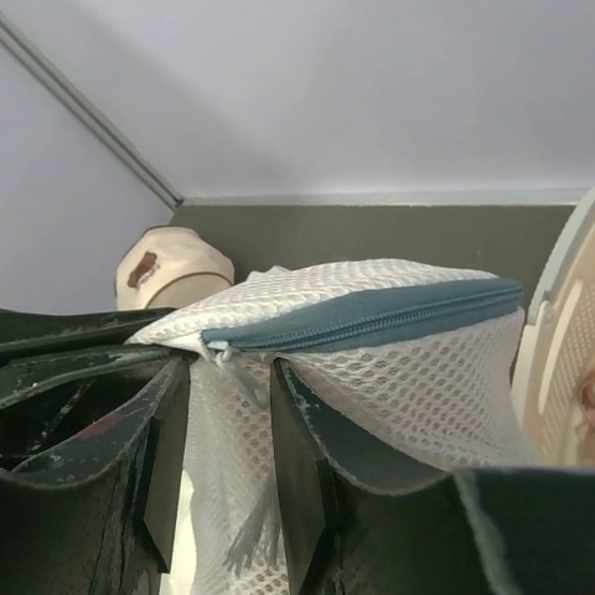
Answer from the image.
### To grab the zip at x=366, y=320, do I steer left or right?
right

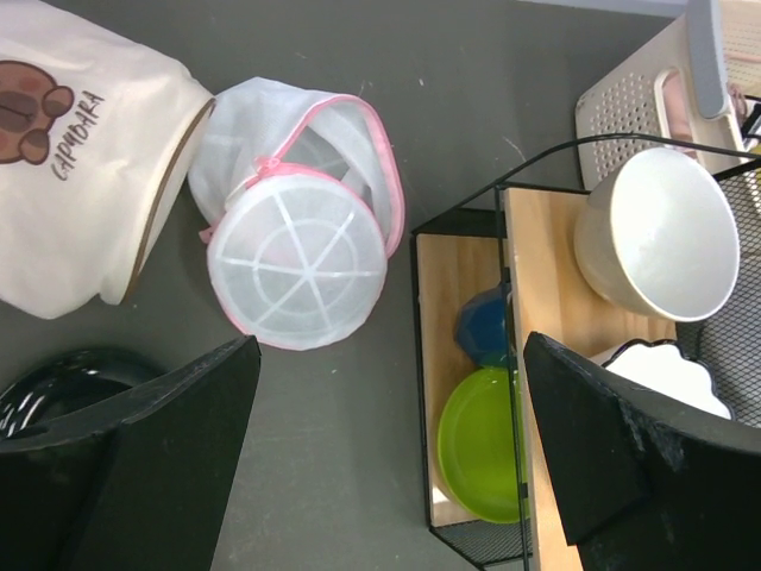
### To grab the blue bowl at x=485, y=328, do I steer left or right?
right

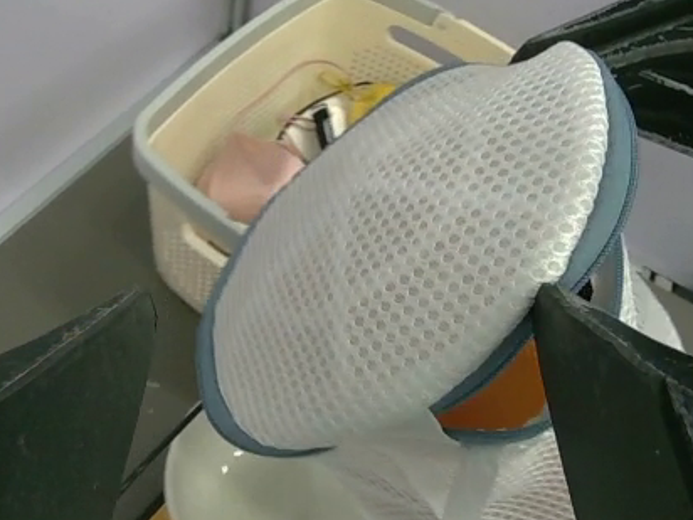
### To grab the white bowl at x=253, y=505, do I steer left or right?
left

